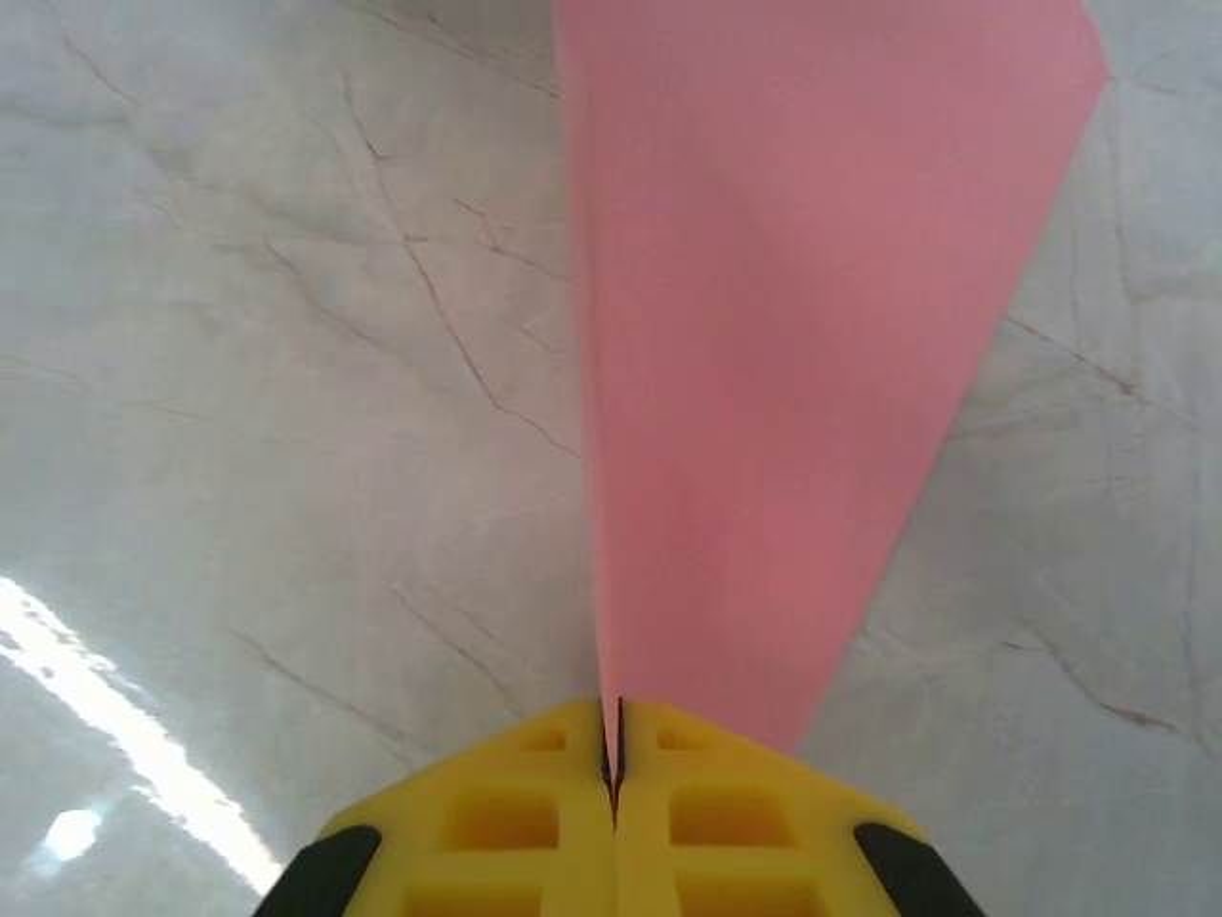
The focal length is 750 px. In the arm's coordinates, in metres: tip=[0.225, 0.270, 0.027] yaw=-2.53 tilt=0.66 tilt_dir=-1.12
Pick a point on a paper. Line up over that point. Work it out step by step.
Paper: pixel (800, 325)
Where the gripper would land: (599, 722)
Error right in the image ~ 0.033 m
Error up in the image ~ 0.061 m
Image right, in the arm's axes = (cos(yaw), sin(yaw)) = (cos(-2.53), sin(-2.53)) = (-0.819, -0.574)
Image up, in the arm's axes = (-sin(yaw), cos(yaw)) = (0.574, -0.819)
Move = error right * image right + error up * image up = 0.033 * (-0.819, -0.574) + 0.061 * (0.574, -0.819) = (0.008, -0.069) m
Target = tip + move = (0.225, 0.270) + (0.008, -0.069) = (0.233, 0.201) m
Distance to move = sqrt(0.008**2 + (-0.069)**2) = 0.069 m
Already lined up (within 0.02 m)? 0.069 >= 0.02, so no
